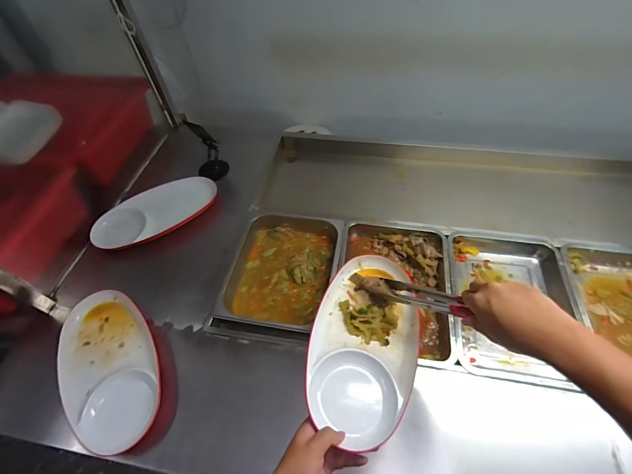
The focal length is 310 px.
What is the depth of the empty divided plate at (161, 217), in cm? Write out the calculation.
Edges: (90, 241), (216, 185)
Real size ~ 37.9 cm
Size in the image = sqrt((216 - 90)**2 + (241 - 185)**2) = 138 px
Distance from the camera = focal length * real size / size in the image = 310 * 37.9 / 138 = 85.1 cm
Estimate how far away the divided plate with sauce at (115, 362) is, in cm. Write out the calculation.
Edges: (97, 291), (120, 453)
Real size ~ 33.3 cm
Size in the image = sqrt((120 - 97)**2 + (453 - 291)**2) = 164 px
Distance from the camera = focal length * real size / size in the image = 310 * 33.3 / 164 = 62.9 cm
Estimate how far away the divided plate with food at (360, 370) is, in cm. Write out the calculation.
Edges: (379, 256), (346, 451)
Real size ~ 34.2 cm
Size in the image = sqrt((379 - 346)**2 + (451 - 256)**2) = 198 px
Distance from the camera = focal length * real size / size in the image = 310 * 34.2 / 198 = 53.5 cm
